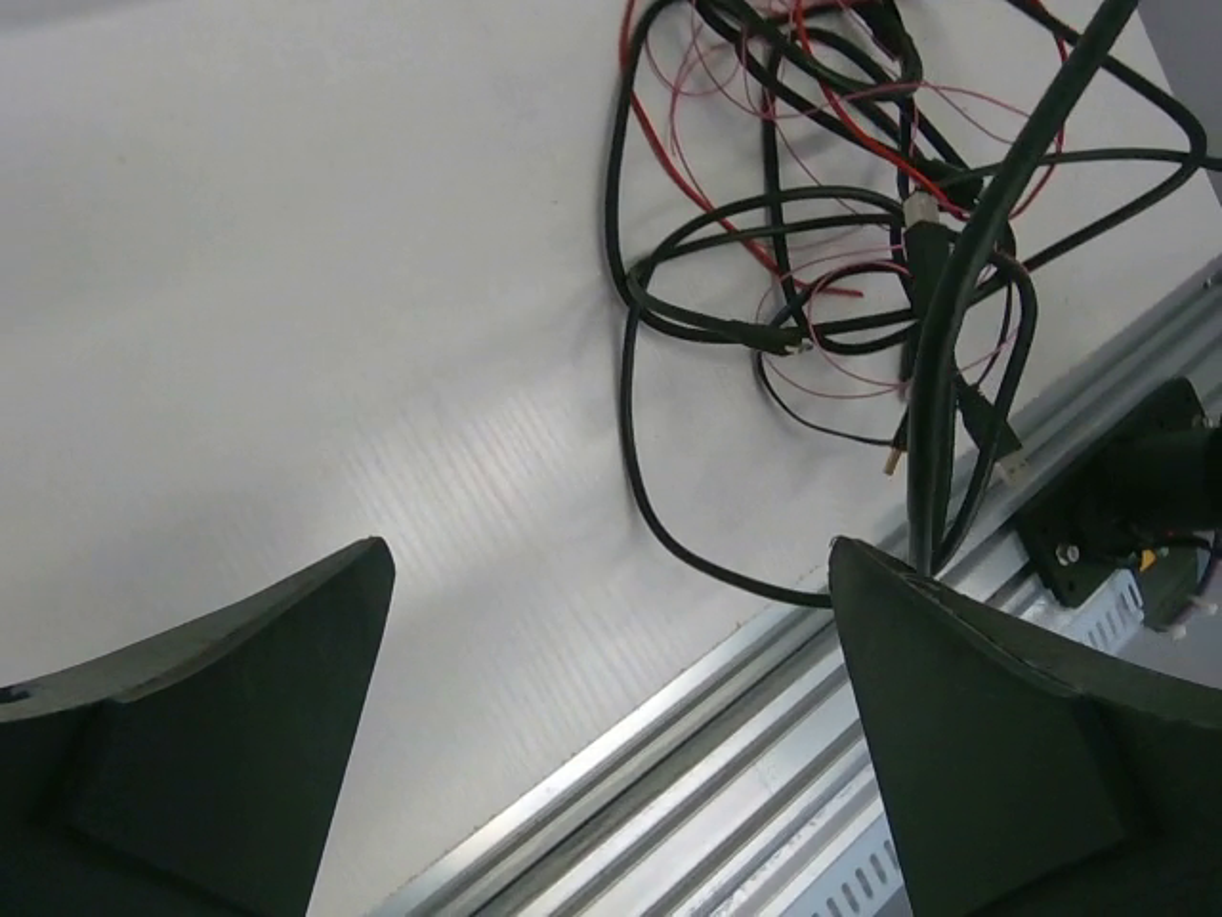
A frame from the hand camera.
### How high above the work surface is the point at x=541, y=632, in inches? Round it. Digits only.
0

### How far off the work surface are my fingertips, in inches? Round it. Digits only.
7

